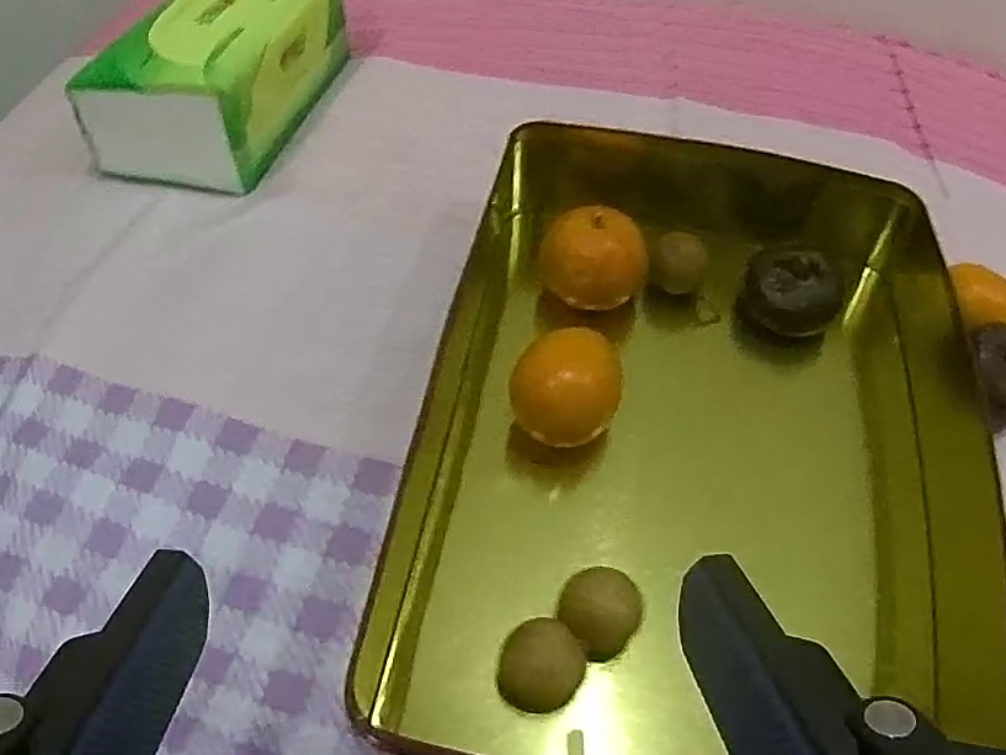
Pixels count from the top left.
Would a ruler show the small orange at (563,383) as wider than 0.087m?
No.
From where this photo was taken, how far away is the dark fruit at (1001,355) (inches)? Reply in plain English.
From the lens, the dark fruit at (1001,355) is about 9.6in away.
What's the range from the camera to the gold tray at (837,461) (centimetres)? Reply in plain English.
From where the picture was taken, the gold tray at (837,461) is about 25.5cm away.
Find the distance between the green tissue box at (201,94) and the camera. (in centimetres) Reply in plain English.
The distance from the camera to the green tissue box at (201,94) is 32.8cm.
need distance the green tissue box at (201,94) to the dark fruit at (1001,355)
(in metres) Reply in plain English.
The straight-line distance between the green tissue box at (201,94) and the dark fruit at (1001,355) is 0.370m.
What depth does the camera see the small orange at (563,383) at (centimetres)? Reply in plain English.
In this image, the depth of the small orange at (563,383) is roughly 24.6cm.
